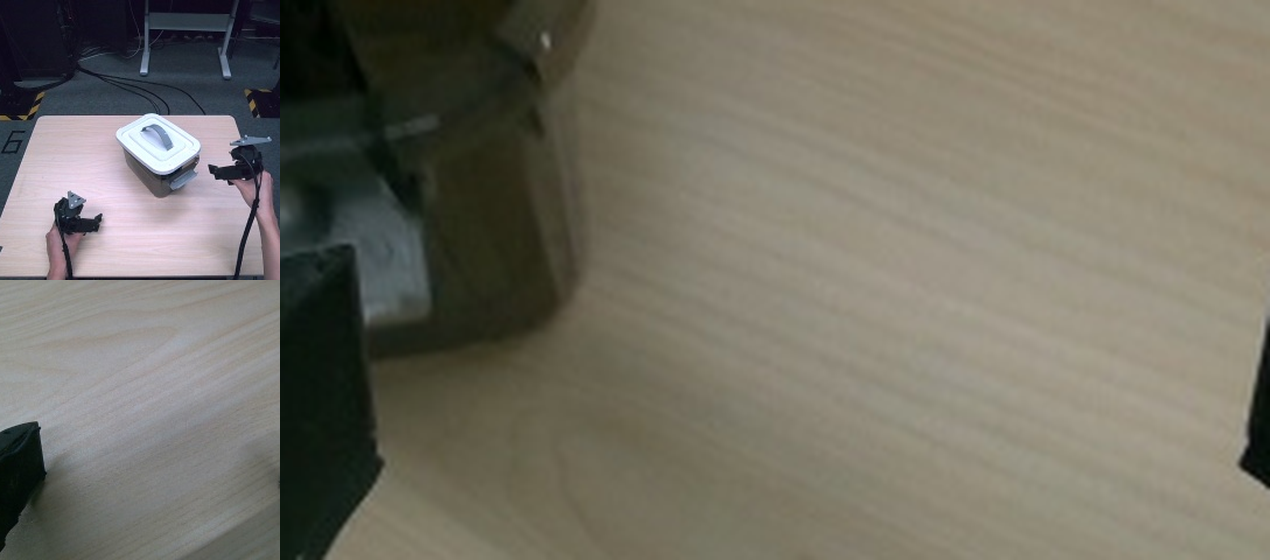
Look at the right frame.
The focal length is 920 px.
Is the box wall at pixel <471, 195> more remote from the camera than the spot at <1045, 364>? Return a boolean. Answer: false
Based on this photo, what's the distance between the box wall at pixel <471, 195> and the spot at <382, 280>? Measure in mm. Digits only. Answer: 29
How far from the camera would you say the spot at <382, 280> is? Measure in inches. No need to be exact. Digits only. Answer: 6
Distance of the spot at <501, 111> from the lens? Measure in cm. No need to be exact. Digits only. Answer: 14
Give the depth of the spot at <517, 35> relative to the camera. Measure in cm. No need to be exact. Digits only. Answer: 14
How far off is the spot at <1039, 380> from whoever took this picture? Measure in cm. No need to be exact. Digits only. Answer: 26
